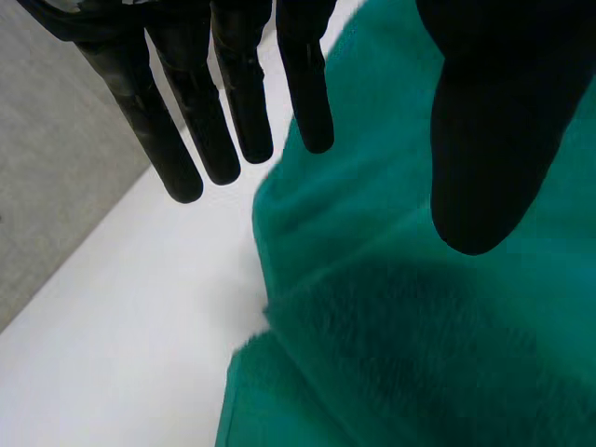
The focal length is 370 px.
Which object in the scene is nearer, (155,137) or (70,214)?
(155,137)

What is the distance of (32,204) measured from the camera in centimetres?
51.4

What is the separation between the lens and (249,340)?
0.21m

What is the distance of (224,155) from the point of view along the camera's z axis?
0.14 meters

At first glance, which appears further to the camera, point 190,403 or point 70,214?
point 70,214

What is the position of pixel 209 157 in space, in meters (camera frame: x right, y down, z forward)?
(-0.033, -0.025, 0.134)

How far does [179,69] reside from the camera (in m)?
0.12

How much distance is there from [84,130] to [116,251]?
0.761 ft

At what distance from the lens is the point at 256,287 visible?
0.24 meters

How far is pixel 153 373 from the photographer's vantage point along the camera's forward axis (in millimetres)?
242

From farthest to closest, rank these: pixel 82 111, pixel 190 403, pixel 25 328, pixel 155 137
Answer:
1. pixel 82 111
2. pixel 25 328
3. pixel 190 403
4. pixel 155 137

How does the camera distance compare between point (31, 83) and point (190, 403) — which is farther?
point (31, 83)

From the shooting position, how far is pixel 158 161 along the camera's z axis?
123 millimetres

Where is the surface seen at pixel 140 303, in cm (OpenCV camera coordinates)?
(-13.8, 6.7, 31.7)

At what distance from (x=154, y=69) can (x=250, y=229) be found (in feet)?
1.49

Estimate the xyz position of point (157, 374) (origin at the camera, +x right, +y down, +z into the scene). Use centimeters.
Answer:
(-9.2, 9.7, 23.7)

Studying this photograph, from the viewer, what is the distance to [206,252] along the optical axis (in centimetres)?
30.5

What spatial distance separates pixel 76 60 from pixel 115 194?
0.659 ft

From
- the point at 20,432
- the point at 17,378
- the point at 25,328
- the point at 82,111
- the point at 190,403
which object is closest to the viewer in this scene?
the point at 190,403

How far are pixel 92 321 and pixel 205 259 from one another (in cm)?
14.8

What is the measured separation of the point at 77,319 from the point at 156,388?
0.20 metres

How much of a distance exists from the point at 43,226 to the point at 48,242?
2.4cm

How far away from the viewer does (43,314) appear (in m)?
0.45
